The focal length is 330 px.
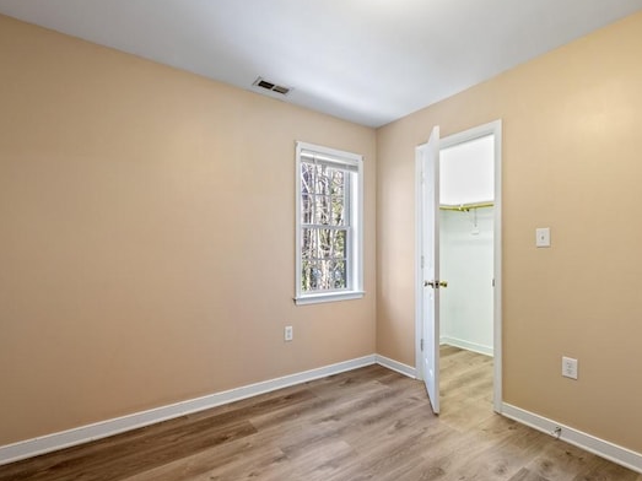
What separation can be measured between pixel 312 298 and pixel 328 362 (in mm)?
657

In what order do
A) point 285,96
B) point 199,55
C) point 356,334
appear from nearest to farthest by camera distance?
point 199,55
point 285,96
point 356,334

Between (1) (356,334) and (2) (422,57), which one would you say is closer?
(2) (422,57)

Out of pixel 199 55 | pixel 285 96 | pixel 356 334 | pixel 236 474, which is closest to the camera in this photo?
pixel 236 474

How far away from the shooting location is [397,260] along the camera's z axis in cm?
330

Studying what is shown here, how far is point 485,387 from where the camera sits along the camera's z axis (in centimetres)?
282

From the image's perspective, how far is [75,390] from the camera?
1924 millimetres

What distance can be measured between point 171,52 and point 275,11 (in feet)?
2.69

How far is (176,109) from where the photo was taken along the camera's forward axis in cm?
234

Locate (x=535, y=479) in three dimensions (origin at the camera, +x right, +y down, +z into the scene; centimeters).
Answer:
(111, 124, 170)

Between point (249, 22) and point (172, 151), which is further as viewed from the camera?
point (172, 151)

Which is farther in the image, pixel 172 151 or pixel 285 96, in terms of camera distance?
pixel 285 96

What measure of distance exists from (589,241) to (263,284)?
2.24m

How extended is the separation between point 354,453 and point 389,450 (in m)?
0.21

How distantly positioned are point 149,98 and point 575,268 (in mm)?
2977

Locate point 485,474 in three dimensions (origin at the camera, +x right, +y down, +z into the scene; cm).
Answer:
(87, 124, 173)

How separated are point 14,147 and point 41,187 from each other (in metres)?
0.24

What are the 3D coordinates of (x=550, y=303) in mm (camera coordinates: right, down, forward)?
(1495, 415, 2176)

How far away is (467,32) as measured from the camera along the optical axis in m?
2.00

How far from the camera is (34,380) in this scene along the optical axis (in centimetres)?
181

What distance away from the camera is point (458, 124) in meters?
2.74

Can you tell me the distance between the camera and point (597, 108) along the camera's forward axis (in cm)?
199

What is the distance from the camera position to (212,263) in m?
2.47
